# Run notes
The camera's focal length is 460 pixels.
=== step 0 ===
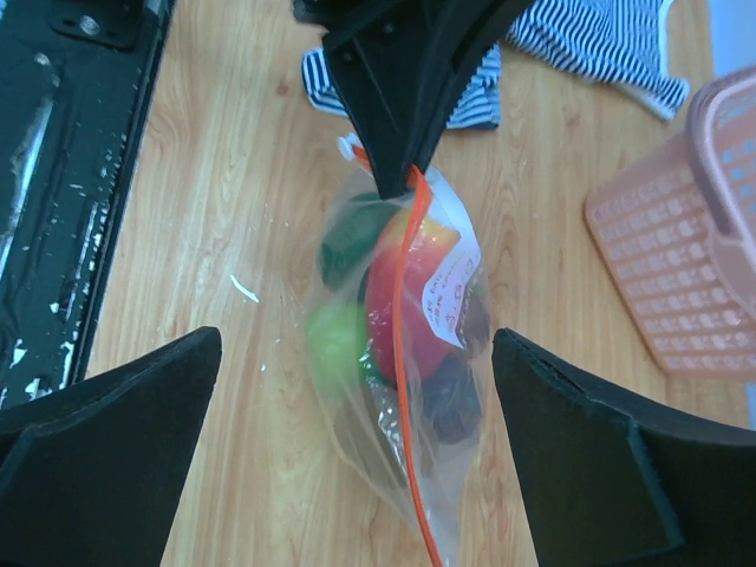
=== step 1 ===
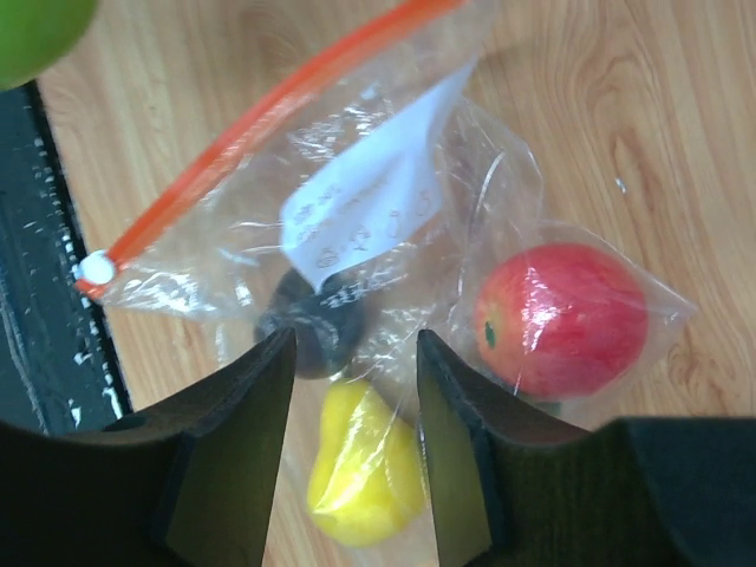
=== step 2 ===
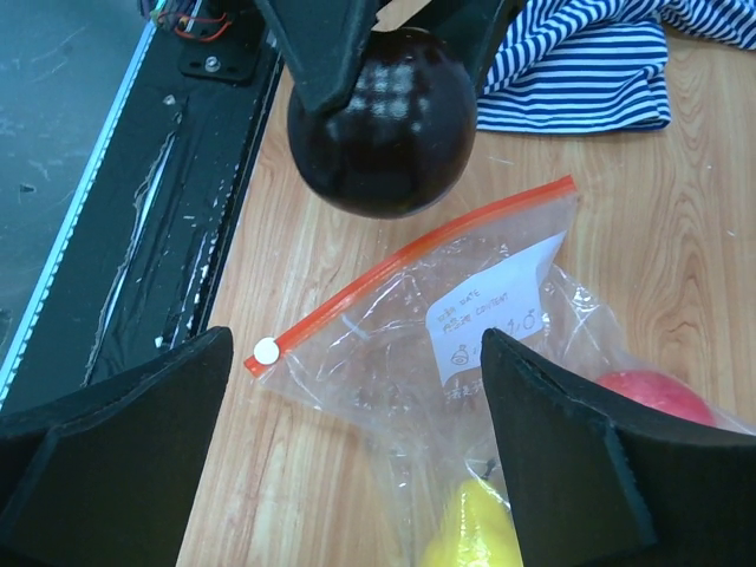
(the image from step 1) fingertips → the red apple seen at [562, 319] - 10.6cm
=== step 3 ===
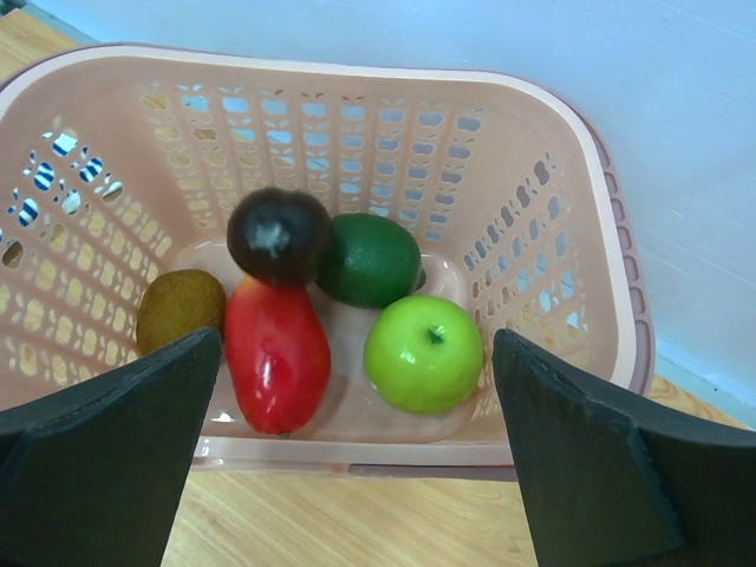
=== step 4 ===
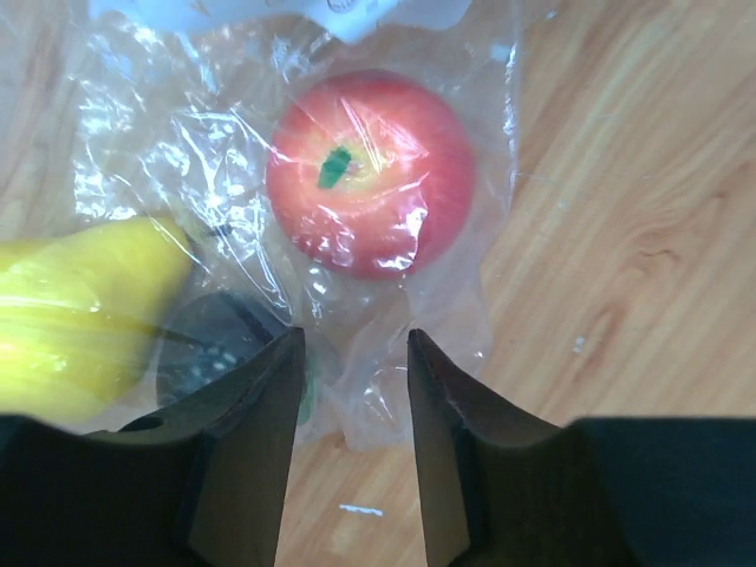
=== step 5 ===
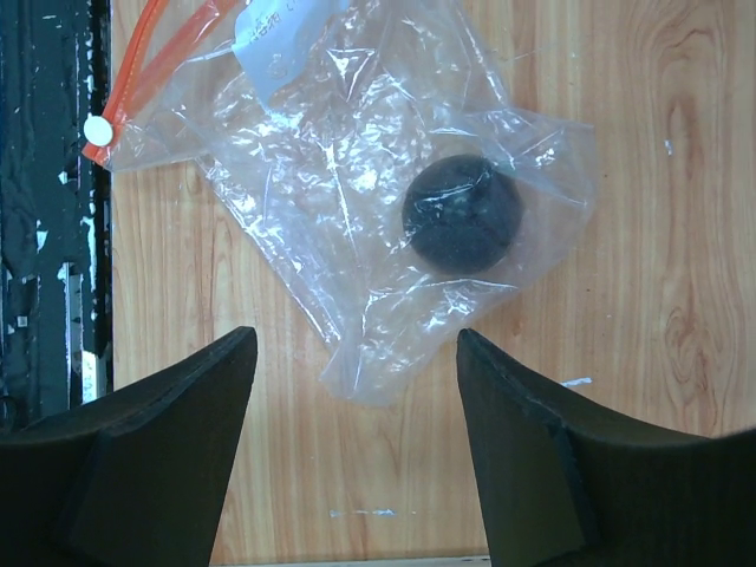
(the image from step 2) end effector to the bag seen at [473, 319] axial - 7.3cm
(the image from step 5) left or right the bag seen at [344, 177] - left
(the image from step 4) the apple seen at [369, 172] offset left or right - right 0.4cm
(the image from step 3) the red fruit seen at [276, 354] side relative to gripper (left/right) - left
